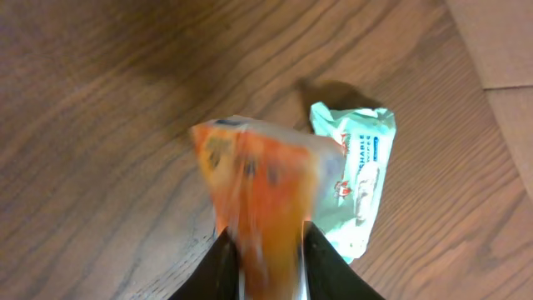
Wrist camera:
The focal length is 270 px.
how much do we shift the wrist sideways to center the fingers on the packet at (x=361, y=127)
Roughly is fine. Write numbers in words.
Right by seven centimetres.
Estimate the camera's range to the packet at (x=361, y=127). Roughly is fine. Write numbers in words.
Eighteen centimetres.
